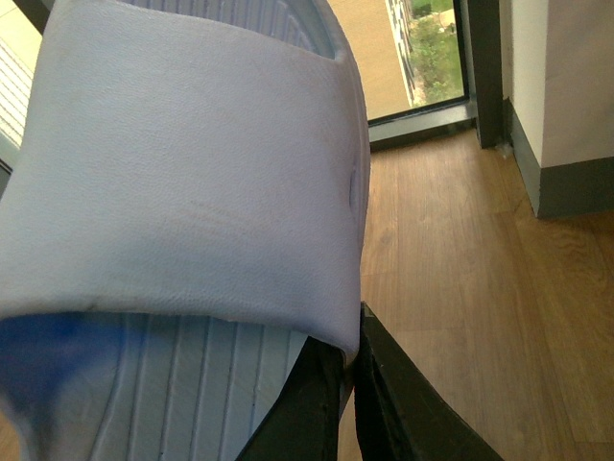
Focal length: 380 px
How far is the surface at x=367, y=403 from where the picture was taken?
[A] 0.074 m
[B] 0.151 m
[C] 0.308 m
A
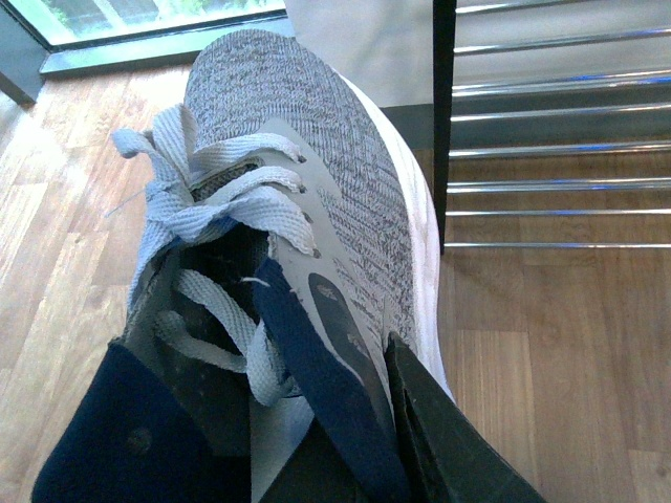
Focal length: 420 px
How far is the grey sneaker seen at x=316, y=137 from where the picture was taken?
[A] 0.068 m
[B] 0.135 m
B
